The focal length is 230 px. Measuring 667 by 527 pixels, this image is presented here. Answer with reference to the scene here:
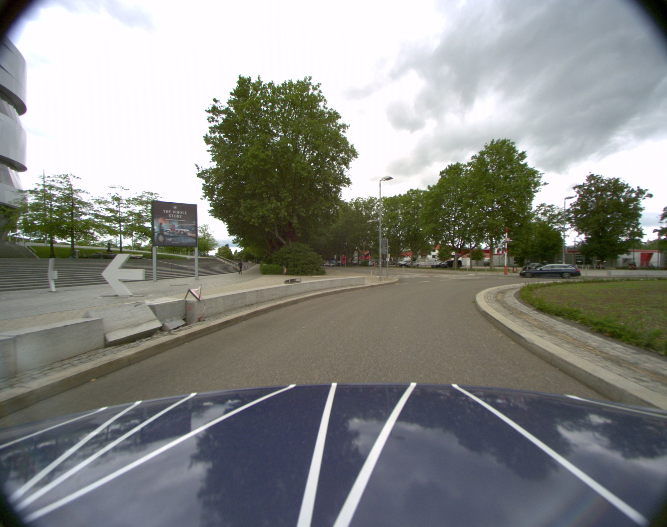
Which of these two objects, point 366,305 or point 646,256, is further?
point 646,256

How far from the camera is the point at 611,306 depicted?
763cm

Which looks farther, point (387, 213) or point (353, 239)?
point (353, 239)

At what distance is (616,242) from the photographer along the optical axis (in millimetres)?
37926

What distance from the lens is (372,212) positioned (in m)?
67.5

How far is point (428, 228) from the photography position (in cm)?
4327

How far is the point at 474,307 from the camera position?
351 inches

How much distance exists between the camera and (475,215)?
1353 inches

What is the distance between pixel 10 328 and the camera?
18.4ft

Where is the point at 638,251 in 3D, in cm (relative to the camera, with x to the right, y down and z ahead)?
(5626, -269, 4338)

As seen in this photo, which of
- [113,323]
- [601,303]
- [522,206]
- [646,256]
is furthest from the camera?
[646,256]

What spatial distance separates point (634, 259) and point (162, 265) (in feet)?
257

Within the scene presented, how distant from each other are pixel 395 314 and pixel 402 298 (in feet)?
13.7

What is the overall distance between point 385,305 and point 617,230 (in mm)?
51647

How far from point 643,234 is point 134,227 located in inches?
3056

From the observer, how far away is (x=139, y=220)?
119 ft

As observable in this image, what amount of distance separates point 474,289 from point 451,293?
3.93 meters

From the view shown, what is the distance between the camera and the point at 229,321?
653cm

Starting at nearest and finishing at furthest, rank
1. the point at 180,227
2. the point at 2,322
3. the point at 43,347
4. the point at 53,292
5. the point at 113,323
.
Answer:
1. the point at 43,347
2. the point at 113,323
3. the point at 2,322
4. the point at 53,292
5. the point at 180,227

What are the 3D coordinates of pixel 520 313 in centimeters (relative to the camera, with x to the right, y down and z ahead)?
(592, 150, 745)

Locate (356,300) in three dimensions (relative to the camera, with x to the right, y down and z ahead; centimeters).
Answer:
(109, 171, 1160)

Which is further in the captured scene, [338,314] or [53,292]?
[53,292]

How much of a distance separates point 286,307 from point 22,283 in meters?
19.5
